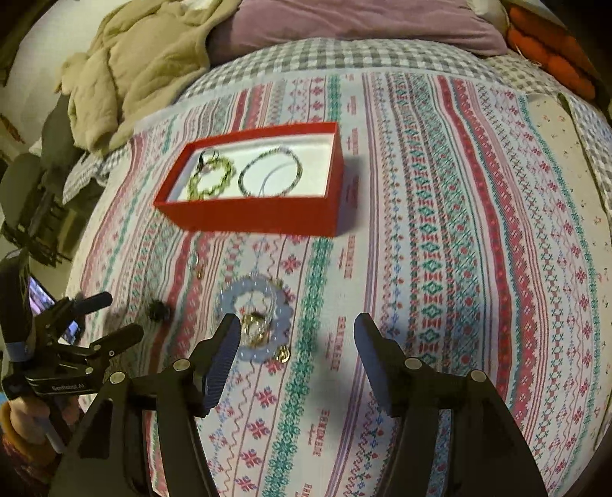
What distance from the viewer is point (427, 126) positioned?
229 millimetres

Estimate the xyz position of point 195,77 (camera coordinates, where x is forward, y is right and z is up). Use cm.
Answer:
(44.0, -27.7, 48.3)

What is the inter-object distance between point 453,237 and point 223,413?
10.06 inches

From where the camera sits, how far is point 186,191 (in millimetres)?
236

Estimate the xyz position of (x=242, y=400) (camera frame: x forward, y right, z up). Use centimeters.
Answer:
(17.0, -4.9, -12.0)

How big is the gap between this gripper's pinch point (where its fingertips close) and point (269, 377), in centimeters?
8.1

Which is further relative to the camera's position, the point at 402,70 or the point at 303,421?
the point at 402,70

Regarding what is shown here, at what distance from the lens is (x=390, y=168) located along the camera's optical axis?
0.733 ft

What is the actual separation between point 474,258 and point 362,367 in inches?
5.25

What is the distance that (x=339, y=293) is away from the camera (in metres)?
0.188

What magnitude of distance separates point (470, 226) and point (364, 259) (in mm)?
110

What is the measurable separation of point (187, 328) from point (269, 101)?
1.079 feet

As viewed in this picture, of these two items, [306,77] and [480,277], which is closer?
[480,277]

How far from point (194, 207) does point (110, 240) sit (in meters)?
0.256

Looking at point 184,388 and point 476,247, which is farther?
point 476,247

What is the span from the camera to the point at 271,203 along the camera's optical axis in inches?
7.18

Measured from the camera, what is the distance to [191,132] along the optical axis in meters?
0.353

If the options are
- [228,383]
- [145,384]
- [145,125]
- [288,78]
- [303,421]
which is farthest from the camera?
[145,125]

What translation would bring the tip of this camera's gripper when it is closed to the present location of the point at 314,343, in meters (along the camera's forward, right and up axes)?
(0.049, 0.010, -0.031)

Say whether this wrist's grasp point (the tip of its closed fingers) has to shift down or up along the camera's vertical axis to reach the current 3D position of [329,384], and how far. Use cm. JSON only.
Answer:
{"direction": "down", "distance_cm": 6.0}

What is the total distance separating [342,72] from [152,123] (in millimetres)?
413

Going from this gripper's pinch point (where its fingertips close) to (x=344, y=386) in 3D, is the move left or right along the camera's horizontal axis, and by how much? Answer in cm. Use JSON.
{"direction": "right", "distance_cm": 3.2}

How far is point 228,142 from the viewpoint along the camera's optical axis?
0.785 feet

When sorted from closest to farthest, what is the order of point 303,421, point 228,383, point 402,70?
point 303,421
point 228,383
point 402,70

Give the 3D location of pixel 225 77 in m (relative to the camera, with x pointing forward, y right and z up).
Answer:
(0.369, -0.156, 0.382)

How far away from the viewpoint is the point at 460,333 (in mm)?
146

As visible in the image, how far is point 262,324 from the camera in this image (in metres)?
0.195
